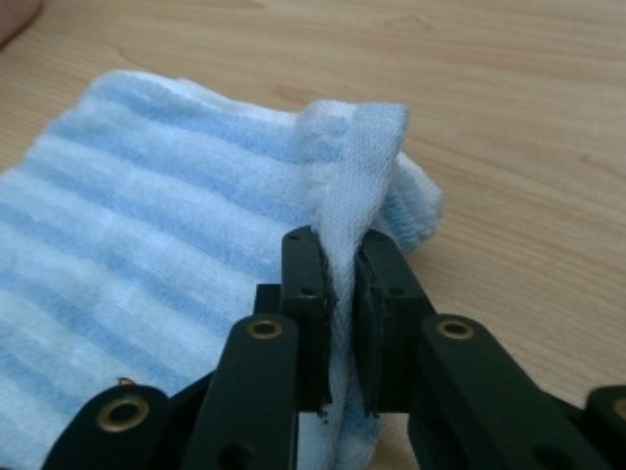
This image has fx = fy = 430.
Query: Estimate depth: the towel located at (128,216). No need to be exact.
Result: ~5 inches
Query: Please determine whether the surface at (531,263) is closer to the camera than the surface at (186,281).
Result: No
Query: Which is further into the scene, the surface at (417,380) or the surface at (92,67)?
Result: The surface at (92,67)
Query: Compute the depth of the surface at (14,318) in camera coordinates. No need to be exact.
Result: ~4 inches
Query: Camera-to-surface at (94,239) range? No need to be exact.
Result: ~5 inches
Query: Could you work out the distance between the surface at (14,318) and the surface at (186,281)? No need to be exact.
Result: ~2 inches
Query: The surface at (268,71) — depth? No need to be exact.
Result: ~7 inches
